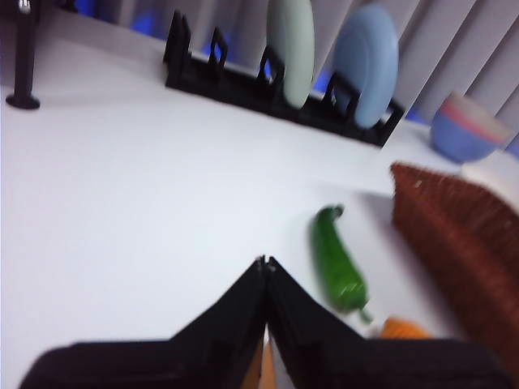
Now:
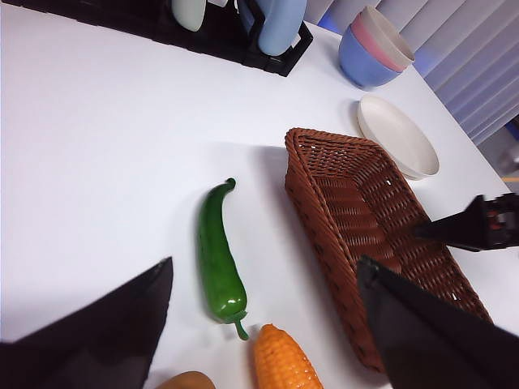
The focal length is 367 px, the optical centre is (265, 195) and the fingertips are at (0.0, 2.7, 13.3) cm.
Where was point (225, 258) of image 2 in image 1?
[341, 250]
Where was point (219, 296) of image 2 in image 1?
[337, 280]
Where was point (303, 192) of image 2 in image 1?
[415, 211]
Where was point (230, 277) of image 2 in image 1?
[348, 263]
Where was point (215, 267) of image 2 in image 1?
[331, 254]
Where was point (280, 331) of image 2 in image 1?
[407, 320]
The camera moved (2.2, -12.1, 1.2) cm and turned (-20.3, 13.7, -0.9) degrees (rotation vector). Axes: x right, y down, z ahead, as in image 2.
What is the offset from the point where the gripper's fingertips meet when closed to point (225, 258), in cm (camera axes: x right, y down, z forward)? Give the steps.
In image 1: (341, 250)
Lens distortion: small
Corrected for the turn = (341, 250) rotated by (20.3, -13.7, 0.9) degrees = (252, 119)
Parallax in y = 119 - 258 = -139 px
Pixels from centre = 119 - 195 = -76 px
Depth = (focal length * move down - pixels from centre * move ahead) / parallax = (367 * (-12.1) - (-76) * 1.2) / (-139) = (-4440.7 - (-91.2)) / (-139) = -4349.5 / (-139) = 31.3 cm
Right of the camera = (x - centre x) * depth / focal length = (225 - 265) * 31.3 / 367 = -3.4 cm
Down from the camera = (y - centre y) * depth / focal length = (258 - 195) * 31.3 / 367 = 5.4 cm
Offset = (right, down, depth) - fingertips = (-3.4, 5.4, 31.3) - (0.0, 2.7, 13.3) = (-3.4, 2.7, 18.0) cm
Would closing now pinch that exact spot? no
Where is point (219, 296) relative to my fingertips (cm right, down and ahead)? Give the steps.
In image 1: (337, 280)
Lens distortion: small
Corrected for the turn = (337, 280) rotated by (20.3, -13.7, 0.9) degrees = (247, 148)
Parallax in y = 148 - 296 = -148 px
Pixels from centre = 148 - 195 = -47 px
Depth = (focal length * move down - pixels from centre * move ahead) / parallax = (367 * (-12.1) - (-47) * 1.2) / (-148) = (-4440.7 - (-56.4)) / (-148) = -4384.3 / (-148) = 29.6 cm
Right of the camera = (x - centre x) * depth / focal length = (219 - 265) * 29.6 / 367 = -3.7 cm
Down from the camera = (y - centre y) * depth / focal length = (296 - 195) * 29.6 / 367 = 8.1 cm
Offset = (right, down, depth) - fingertips = (-3.7, 8.1, 29.6) - (0.0, 2.7, 13.3) = (-3.7, 5.4, 16.3) cm
Would closing now pinch that exact spot? no
